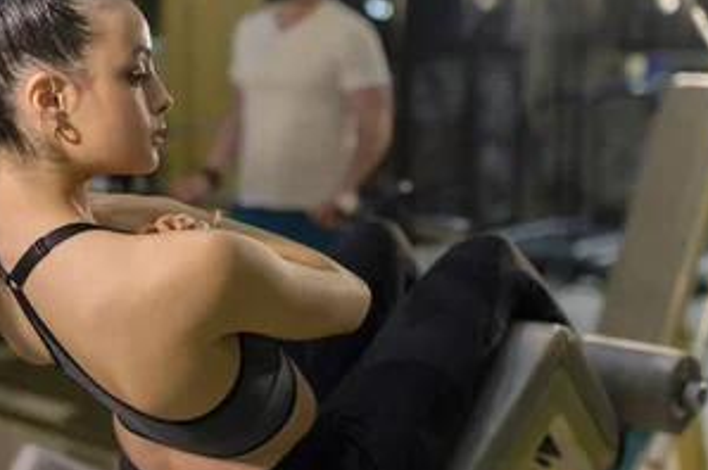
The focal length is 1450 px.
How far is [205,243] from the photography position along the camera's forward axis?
4.65 ft

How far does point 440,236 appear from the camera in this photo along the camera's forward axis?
3482 millimetres

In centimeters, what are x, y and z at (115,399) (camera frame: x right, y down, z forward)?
(-26, 18, 157)

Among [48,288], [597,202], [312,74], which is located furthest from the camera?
[597,202]

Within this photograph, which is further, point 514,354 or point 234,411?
point 514,354

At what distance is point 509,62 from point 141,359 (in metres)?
2.86

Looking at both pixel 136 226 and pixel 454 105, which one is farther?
pixel 454 105

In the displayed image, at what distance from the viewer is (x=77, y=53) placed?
57.0 inches

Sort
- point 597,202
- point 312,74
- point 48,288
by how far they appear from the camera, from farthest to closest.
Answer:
point 597,202 → point 312,74 → point 48,288

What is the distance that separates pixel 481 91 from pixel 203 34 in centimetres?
92

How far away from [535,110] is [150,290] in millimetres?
2835

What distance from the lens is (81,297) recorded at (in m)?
1.46

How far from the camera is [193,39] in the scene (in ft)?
15.0

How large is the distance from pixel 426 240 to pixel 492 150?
95 cm

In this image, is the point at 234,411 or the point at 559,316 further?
the point at 559,316

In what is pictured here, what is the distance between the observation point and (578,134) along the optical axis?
3.99 m

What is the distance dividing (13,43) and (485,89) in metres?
2.90

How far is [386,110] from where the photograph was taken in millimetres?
3323

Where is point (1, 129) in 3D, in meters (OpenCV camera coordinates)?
(-0.37, -0.11, 1.49)

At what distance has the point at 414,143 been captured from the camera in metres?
4.25

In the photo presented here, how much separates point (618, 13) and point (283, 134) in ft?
3.23

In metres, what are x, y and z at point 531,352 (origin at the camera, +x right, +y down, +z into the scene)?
(0.23, 0.15, 1.88)

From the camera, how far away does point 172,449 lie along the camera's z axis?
1.68 m
